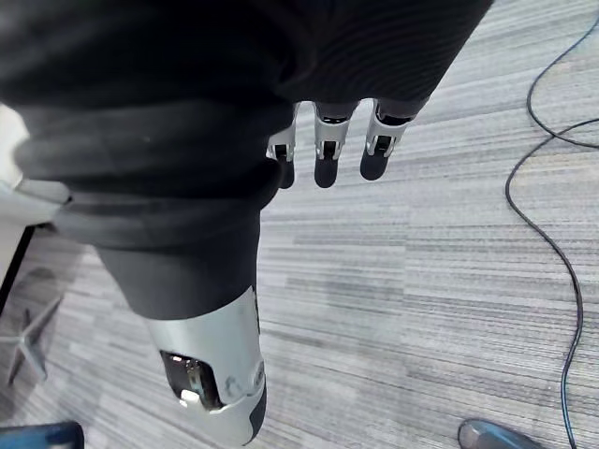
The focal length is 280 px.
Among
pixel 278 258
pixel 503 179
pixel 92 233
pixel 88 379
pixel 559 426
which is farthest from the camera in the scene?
pixel 88 379

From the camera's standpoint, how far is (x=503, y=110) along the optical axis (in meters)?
0.613

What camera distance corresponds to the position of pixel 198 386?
6.6cm

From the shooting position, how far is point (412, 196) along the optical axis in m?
0.650

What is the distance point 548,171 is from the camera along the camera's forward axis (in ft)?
1.746

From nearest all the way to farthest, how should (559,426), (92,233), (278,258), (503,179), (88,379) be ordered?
(92,233) < (559,426) < (503,179) < (278,258) < (88,379)

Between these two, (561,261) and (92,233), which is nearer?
(92,233)

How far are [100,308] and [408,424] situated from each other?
4.051 feet

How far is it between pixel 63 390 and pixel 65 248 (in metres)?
0.740

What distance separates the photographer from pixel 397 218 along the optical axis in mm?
649

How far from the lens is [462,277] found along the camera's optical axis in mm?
546

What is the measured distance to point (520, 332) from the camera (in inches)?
18.70

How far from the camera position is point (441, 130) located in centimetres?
67.0

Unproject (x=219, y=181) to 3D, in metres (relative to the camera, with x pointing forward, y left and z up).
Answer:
(0.052, 0.013, 0.010)

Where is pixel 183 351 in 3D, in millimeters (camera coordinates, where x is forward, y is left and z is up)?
(63, 24, -26)

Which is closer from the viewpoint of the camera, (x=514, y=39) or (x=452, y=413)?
(x=452, y=413)

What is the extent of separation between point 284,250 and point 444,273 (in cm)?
39.7

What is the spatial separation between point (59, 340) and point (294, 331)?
1263 millimetres

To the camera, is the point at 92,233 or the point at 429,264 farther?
the point at 429,264

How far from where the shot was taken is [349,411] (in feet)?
1.849

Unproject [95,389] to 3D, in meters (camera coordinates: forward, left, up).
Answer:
(1.028, 0.715, -0.566)

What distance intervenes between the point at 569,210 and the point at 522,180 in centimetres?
9.5

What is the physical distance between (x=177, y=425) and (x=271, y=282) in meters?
0.467
